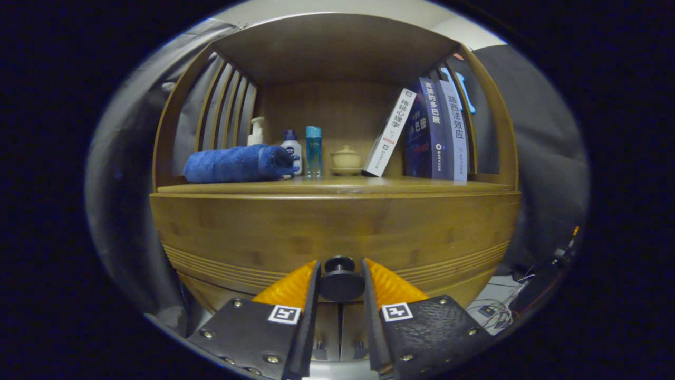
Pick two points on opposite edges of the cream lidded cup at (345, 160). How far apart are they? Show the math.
Real size ≈ 7.0 cm
Edges: (331, 160), (361, 160)
Size in the image = 361 - 331 = 30 px
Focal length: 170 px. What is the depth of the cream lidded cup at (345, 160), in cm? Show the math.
Depth = focal length × real size / size in the image = 170 × 7.0 / 30 = 39.7 cm
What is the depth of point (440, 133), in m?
0.281
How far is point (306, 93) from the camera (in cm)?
44.6
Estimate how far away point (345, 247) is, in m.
0.144
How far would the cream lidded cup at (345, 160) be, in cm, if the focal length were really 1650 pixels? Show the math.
Depth = focal length × real size / size in the image = 1650 × 7.0 / 30 = 385.0 cm
